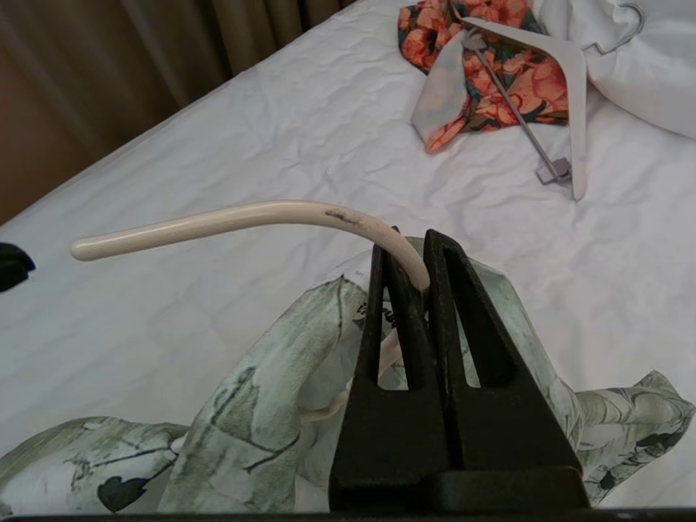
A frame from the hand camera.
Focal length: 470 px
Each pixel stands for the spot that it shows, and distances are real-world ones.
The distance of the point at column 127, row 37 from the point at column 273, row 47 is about 0.46 meters.
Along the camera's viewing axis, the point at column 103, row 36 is 1.49 meters out.
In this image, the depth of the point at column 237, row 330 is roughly 0.62 meters.
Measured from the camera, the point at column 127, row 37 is 1.53 meters away.
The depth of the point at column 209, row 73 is 1.72 meters.
